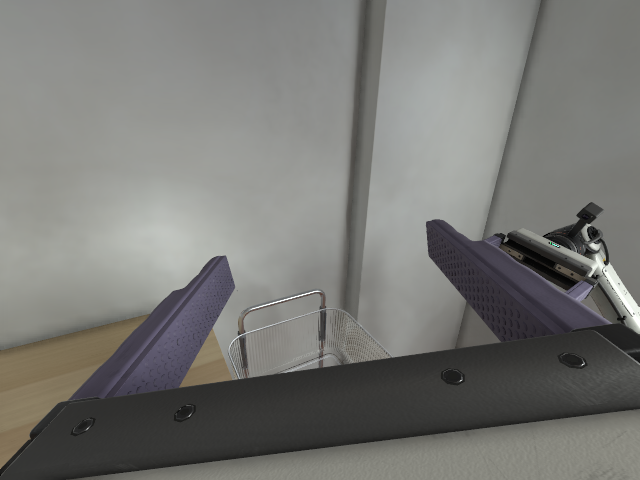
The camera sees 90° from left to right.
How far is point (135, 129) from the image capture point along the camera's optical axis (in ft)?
2.178

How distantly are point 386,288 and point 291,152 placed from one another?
575 millimetres

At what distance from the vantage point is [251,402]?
70mm

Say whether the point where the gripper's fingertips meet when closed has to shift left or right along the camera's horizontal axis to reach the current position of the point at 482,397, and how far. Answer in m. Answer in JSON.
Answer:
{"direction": "right", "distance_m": 0.026}

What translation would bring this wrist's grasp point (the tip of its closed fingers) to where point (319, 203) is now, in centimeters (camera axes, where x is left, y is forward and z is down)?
(0.6, 74.4, -11.9)

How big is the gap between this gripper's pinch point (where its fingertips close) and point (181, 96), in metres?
0.645

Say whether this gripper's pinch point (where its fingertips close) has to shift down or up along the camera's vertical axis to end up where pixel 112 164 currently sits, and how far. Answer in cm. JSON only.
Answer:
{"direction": "up", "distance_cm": 16.7}

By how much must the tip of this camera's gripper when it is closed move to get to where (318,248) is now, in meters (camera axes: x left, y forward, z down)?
(0.009, 0.803, 0.017)

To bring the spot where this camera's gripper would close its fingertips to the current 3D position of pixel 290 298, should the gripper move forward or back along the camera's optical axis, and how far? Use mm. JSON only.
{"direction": "forward", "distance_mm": 566}

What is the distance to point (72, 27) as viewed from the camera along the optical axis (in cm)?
56.5

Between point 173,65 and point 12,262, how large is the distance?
0.514 metres

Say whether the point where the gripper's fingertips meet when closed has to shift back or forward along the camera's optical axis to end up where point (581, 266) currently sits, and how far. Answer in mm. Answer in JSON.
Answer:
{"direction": "forward", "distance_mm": 294}

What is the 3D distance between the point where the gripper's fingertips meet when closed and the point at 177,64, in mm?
657

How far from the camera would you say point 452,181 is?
1090mm

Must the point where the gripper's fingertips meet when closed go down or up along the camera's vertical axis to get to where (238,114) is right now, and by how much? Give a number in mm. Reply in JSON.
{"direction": "up", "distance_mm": 306}

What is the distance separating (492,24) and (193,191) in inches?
38.10

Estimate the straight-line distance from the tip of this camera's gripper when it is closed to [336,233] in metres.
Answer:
0.819

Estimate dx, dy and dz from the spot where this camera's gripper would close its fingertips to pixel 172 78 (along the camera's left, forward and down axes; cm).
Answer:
(31.1, 45.6, -34.6)

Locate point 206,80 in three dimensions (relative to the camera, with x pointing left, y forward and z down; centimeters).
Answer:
(24.7, 69.5, -34.7)

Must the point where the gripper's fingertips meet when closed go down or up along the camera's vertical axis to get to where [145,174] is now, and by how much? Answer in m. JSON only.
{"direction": "up", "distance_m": 0.154}
